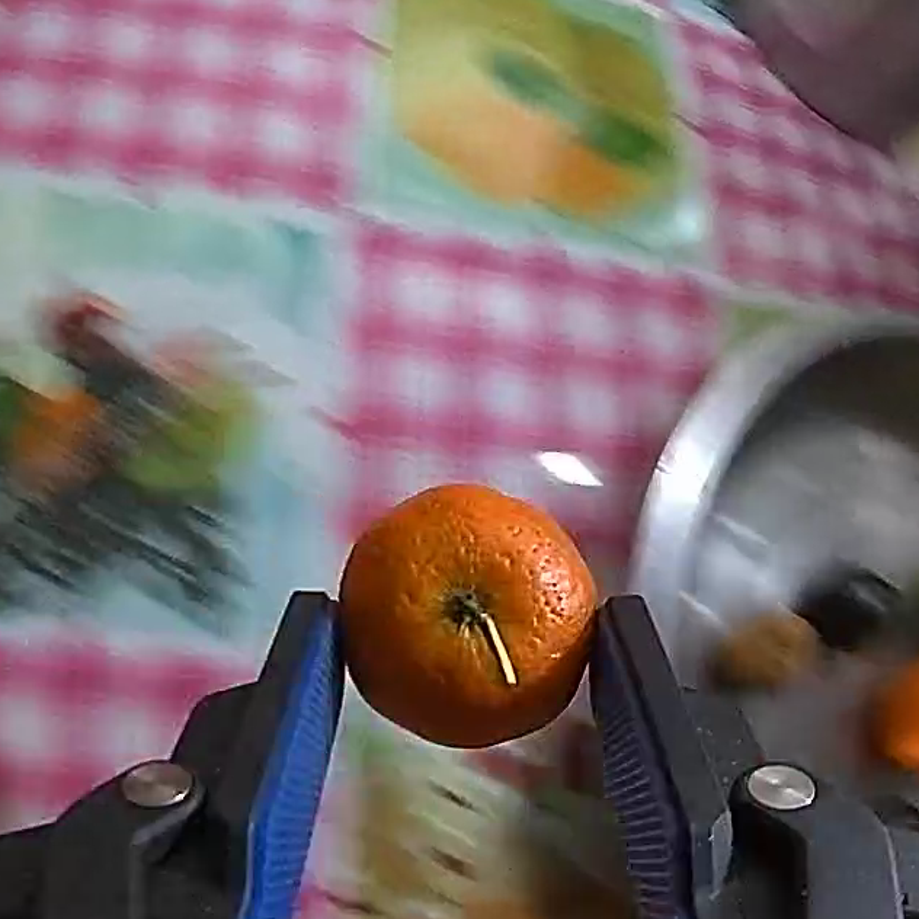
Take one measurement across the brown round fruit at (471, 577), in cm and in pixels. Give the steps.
Physical span ≈ 3.6 cm
Edges: (439, 742), (489, 487)
Apparent span = √((489 - 439)² + (742 - 487)²) = 260 px
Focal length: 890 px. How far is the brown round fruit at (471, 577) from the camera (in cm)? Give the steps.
Distance = focal length · physical span / apparent span = 890 · 3.6 / 260 = 12.3 cm
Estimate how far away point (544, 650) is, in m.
0.11
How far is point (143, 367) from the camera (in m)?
0.22
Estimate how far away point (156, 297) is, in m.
0.23
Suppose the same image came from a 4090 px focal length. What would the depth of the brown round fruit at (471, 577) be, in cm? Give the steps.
Distance = focal length · physical span / apparent span = 4090 · 3.6 / 260 = 56.6 cm
